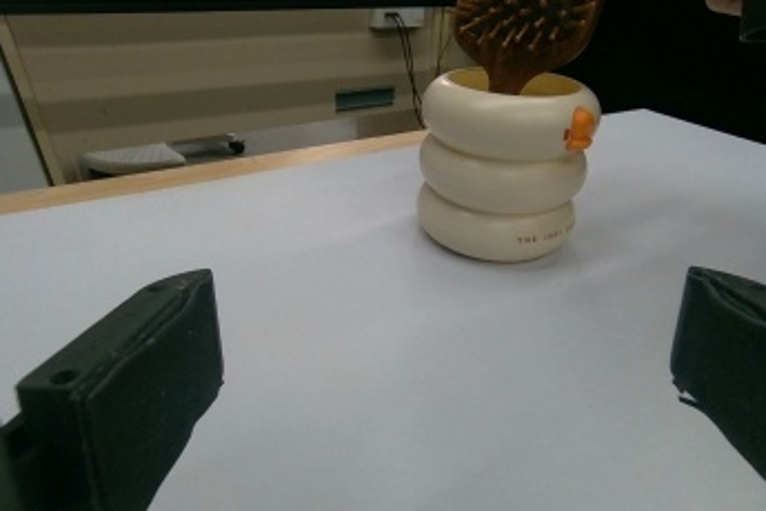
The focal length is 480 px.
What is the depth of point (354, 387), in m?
0.21
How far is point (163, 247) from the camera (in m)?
0.30
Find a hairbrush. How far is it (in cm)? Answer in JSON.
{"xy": [522, 29], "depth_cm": 25.8}
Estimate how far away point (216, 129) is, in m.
1.38
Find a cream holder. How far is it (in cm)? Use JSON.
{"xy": [502, 158], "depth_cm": 26.0}
